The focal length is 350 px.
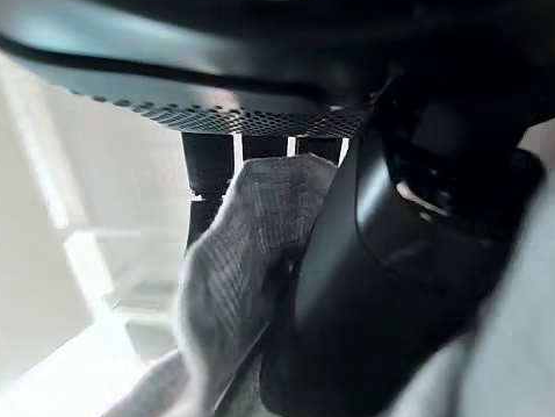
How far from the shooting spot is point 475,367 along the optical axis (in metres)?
0.06

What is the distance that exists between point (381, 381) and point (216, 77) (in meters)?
0.07

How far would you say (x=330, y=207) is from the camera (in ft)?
0.23

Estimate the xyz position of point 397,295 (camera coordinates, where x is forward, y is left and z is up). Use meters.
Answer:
(0.061, -0.021, -0.015)

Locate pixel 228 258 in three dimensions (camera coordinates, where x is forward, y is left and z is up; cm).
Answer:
(8.4, 1.1, -1.2)

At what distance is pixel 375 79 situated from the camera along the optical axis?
0.192 feet

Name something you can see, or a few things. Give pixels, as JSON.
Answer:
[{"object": "cloth", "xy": [237, 256]}]

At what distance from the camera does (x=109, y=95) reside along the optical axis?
72mm

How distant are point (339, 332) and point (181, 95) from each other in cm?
5.6

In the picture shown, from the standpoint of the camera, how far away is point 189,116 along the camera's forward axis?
8.0 cm

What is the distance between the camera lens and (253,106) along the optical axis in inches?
2.81

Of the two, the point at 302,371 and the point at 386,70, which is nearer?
the point at 386,70

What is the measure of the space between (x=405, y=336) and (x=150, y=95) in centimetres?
6.7

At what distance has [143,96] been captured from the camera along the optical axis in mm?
70

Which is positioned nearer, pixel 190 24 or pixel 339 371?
pixel 190 24

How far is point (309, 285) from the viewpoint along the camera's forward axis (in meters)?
0.07
